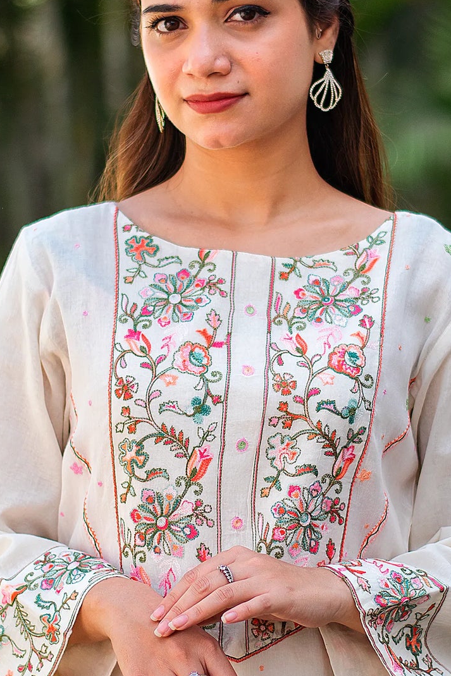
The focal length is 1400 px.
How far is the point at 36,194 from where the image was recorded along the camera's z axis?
241 inches

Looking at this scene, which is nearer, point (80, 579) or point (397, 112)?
point (80, 579)

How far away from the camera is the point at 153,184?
1546 millimetres

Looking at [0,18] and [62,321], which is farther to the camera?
[0,18]

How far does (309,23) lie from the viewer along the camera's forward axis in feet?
4.60

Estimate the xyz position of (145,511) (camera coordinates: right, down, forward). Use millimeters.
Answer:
(-77, 166, 1338)

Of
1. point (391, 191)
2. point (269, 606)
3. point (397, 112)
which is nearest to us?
point (269, 606)

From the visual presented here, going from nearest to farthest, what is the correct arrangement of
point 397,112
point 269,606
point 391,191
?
point 269,606, point 391,191, point 397,112

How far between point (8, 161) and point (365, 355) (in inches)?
189

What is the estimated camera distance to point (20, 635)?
4.29 feet

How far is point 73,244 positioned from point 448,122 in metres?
3.80

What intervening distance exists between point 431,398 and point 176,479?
0.28m

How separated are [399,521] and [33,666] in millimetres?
393

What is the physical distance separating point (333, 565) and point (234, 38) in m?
0.50

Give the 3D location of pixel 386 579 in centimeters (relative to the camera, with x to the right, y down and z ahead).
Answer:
(15, 22, 128)

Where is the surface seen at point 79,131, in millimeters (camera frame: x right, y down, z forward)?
(-591, -834, 5725)

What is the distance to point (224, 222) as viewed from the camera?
145 cm

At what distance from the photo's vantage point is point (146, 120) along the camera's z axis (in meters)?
1.56

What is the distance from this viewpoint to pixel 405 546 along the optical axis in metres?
1.43

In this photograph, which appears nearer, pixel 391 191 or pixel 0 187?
pixel 391 191

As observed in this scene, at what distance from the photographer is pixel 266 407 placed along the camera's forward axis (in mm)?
1337

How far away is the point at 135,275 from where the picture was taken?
55.4 inches

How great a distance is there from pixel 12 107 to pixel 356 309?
4752mm
